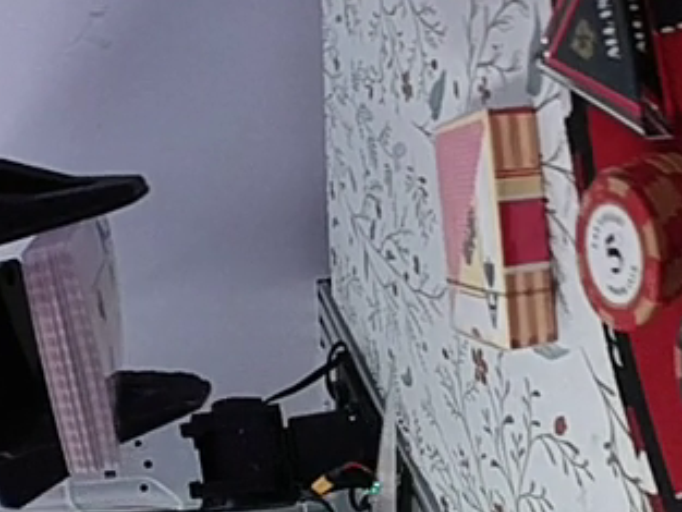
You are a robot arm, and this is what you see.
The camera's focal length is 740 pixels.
(1) Is the spot at (190, 349) out past 1000 mm from the camera?
Solution: no
(2) Is the spot at (354, 249) nearer to the point the photo was taken from than the spot at (286, 249)?
Solution: yes
(3) When you look at this photo, can you tell me which of the two, the spot at (602, 123) or the spot at (386, 266), is positioned farther away from the camera that took it? Reply in plain English.
Solution: The spot at (386, 266) lies farther out.
(4) camera to the spot at (173, 232) distance pls
Reply in plain English.
Solution: Looks like 735 mm.
(5) How far apart are the spot at (386, 266) and the spot at (190, 349) in real space, point to point? Reply in plain English.
Solution: I'd say 355 mm.
